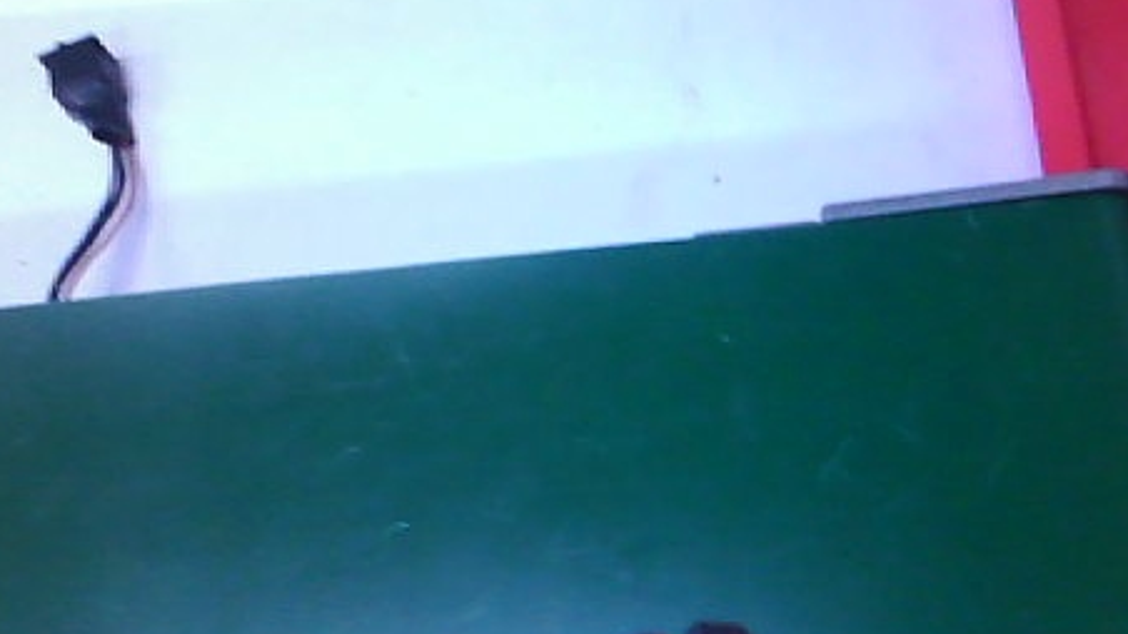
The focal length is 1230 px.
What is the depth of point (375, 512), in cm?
29.0
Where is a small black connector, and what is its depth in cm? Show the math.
Pixel: (86, 73)
Edge pixels: (74, 43), (107, 143)
Span in the image = √((107 - 74)² + (143 - 43)²) = 105 px
Actual span ≈ 3.7 cm
Distance from the camera = focal length · actual span / span in the image = 1230 · 3.7 / 105 = 43.3 cm
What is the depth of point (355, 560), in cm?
28.6
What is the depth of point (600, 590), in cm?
27.9
